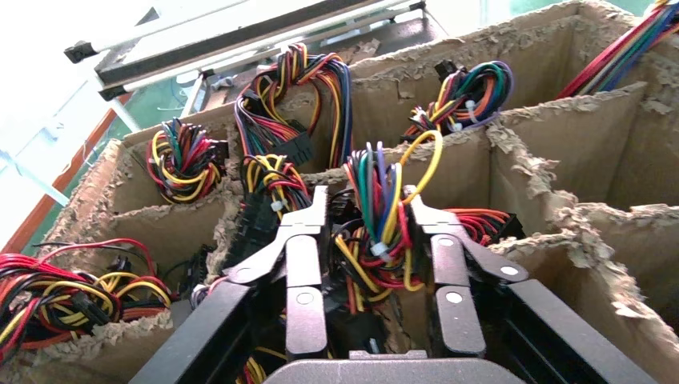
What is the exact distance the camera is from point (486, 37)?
0.853 ft

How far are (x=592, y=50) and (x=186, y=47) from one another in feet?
3.033

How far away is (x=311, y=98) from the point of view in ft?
0.915

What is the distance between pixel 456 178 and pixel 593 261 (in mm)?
103

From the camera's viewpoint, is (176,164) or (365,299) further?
(176,164)

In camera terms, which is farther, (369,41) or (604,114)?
(369,41)

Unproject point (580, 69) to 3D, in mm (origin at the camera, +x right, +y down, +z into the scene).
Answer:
(179, -95, 260)

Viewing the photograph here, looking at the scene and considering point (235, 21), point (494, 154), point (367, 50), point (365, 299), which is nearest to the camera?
point (365, 299)

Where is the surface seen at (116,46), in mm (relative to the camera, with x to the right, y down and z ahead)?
(-584, -386, 893)

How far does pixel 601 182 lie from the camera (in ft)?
0.838

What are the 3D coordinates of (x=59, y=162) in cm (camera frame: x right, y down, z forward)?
(-182.2, -21.9, 222.8)

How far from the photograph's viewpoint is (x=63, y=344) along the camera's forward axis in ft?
0.617

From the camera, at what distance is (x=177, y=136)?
0.228m

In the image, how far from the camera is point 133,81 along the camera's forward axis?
3.071 feet

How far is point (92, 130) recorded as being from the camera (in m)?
2.540

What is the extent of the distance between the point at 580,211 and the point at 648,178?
4.25 inches

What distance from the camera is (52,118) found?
88.89 inches

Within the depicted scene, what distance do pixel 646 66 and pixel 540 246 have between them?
144mm

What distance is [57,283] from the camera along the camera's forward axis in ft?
0.618

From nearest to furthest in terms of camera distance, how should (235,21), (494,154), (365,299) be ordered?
(365,299), (494,154), (235,21)

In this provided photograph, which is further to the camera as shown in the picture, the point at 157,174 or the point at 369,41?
the point at 369,41

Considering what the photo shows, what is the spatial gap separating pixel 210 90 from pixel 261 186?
1.579 metres

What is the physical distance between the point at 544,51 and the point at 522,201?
139 mm
